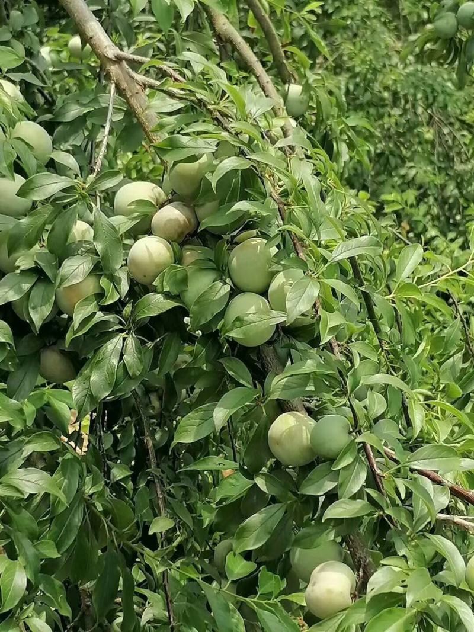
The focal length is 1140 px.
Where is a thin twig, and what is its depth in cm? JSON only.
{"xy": [105, 130], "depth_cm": 98.5}
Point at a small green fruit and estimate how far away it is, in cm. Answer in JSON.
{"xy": [252, 265], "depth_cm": 90.9}
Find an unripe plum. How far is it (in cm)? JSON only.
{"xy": [330, 589], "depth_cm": 83.9}
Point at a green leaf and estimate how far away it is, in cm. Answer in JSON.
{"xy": [107, 243], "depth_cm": 91.5}
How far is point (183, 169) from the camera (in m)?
0.930
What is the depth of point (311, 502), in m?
0.896
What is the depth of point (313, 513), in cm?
89.1
